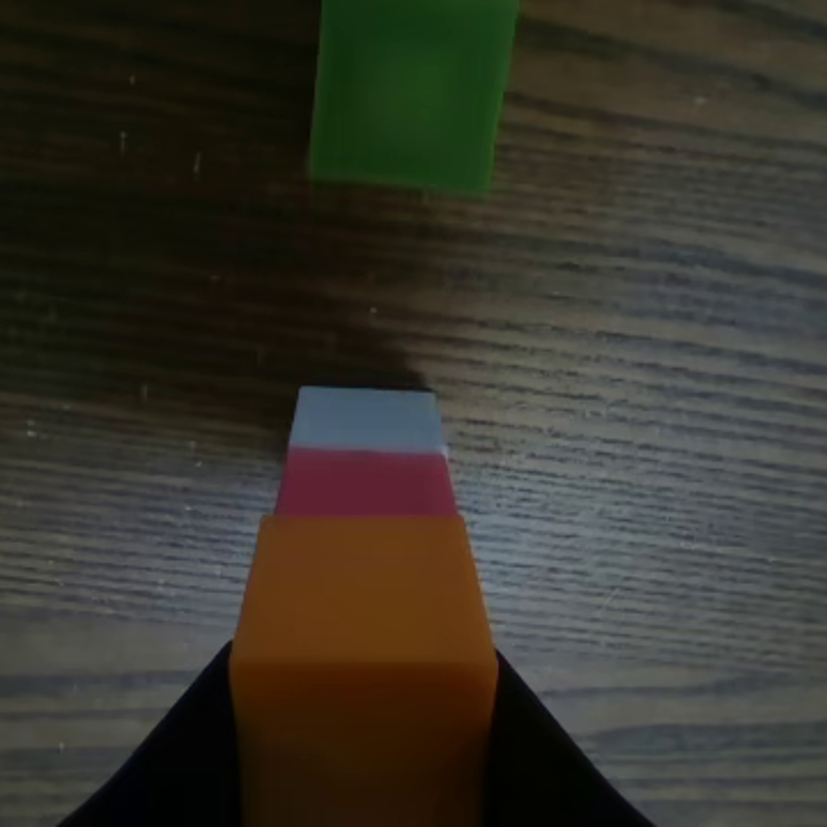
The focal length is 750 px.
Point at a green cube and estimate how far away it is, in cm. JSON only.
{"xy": [414, 86], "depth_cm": 10.1}
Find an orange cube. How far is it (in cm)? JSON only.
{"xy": [366, 667], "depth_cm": 7.6}
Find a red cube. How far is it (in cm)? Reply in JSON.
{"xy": [366, 485], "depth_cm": 10.7}
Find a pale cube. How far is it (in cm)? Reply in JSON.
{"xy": [368, 423], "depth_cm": 12.7}
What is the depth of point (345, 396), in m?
0.140
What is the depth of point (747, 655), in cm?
16.7
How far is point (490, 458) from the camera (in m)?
0.149
